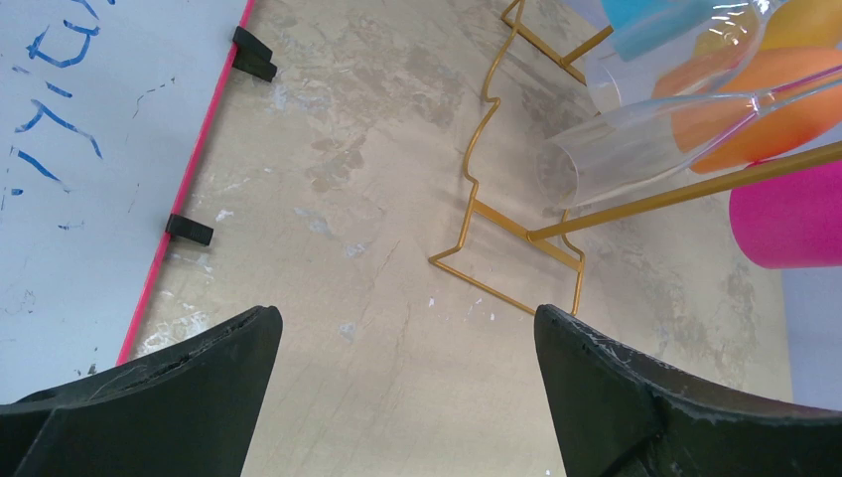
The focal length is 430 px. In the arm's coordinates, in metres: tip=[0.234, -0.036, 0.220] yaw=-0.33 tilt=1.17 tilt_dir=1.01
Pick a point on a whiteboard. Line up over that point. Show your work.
Whiteboard: pixel (112, 64)
Where the gripper would land: (282, 340)
Gap right in the picture ≈ -0.121 m
Gap up in the picture ≈ 0.139 m
Picture right, in the arm's axes = (cos(yaw), sin(yaw)) = (cos(-0.33), sin(-0.33)) = (0.946, -0.324)
Picture up, in the arm's axes = (-sin(yaw), cos(yaw)) = (0.324, 0.946)
Move = gap right × picture right + gap up × picture up = -0.121 × (0.946, -0.324) + 0.139 × (0.324, 0.946) = (-0.069, 0.171) m
Goal = tip + move = (0.234, -0.036) + (-0.069, 0.171) = (0.165, 0.135) m
Length of the move = √((-0.069)² + 0.171²) = 0.184 m
Lined up before moving (within 0.02 m)? 0.184 ≥ 0.02, so no
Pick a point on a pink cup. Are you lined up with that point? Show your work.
Pink cup: pixel (784, 208)
Where the gripper would land: (282, 340)
Gap right in the picture ≈ 0.271 m
Gap up in the picture ≈ 0.083 m
Picture right, in the arm's axes = (cos(yaw), sin(yaw)) = (cos(-0.33), sin(-0.33)) = (0.946, -0.324)
Picture up, in the arm's axes = (-sin(yaw), cos(yaw)) = (0.324, 0.946)
Move = gap right × picture right + gap up × picture up = 0.271 × (0.946, -0.324) + 0.083 × (0.324, 0.946) = (0.283, -0.009) m
Goal = tip + move = (0.234, -0.036) + (0.283, -0.009) = (0.517, -0.045) m
Length of the move = √(0.283² + (-0.009)²) = 0.283 m
Lined up (within 0.02 m)? 0.283 ≥ 0.02, so no
